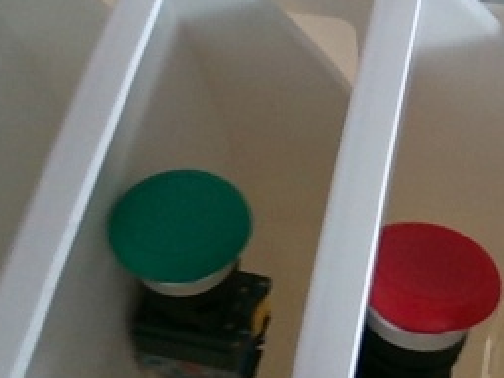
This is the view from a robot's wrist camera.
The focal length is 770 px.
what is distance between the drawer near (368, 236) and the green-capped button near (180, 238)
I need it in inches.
Somewhere around 2.4 in.
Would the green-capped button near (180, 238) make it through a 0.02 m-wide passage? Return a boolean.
False
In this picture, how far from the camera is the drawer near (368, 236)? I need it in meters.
Roughly 0.166 m.
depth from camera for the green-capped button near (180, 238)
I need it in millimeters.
That's 204 mm.
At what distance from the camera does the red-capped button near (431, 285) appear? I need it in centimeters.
Looks like 19.3 cm.
